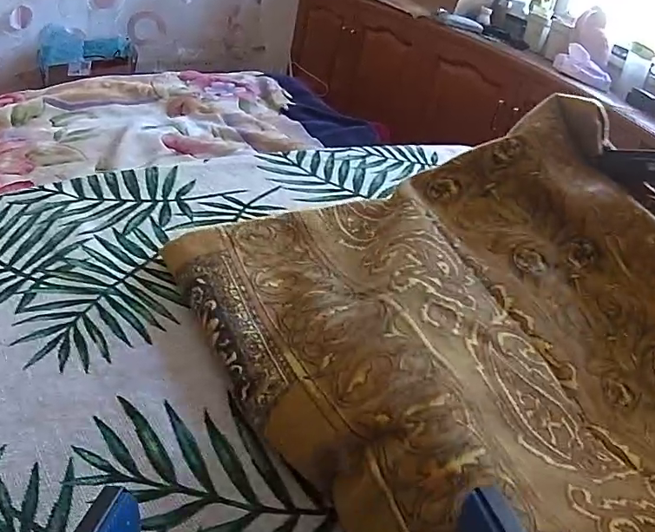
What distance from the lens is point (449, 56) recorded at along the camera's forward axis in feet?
4.982

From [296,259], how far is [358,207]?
55mm

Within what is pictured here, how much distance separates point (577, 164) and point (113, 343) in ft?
0.767

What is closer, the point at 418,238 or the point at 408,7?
the point at 418,238

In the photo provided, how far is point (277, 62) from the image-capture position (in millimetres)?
2124

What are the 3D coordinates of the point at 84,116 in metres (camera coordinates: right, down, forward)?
(-0.466, -0.311, 0.953)

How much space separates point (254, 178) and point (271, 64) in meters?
1.964

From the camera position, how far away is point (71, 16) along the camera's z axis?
1557mm

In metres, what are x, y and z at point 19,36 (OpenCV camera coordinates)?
(-1.007, -0.833, 1.486)

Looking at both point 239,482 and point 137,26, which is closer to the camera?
point 239,482

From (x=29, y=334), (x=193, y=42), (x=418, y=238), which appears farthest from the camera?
(x=193, y=42)

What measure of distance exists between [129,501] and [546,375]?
0.148 metres

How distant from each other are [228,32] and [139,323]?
1.973 m

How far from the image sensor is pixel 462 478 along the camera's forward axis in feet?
0.421

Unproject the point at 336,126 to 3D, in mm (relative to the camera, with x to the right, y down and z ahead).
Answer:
(20, -299, 1116)

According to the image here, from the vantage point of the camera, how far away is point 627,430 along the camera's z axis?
0.167 metres

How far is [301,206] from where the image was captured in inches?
11.86

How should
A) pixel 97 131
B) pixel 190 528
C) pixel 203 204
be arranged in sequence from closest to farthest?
pixel 190 528, pixel 203 204, pixel 97 131

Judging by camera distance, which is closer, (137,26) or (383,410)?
(383,410)

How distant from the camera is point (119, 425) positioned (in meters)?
0.164

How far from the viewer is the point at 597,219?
231 mm

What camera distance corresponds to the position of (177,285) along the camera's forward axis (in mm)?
224

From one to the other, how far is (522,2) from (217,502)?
190.6 cm
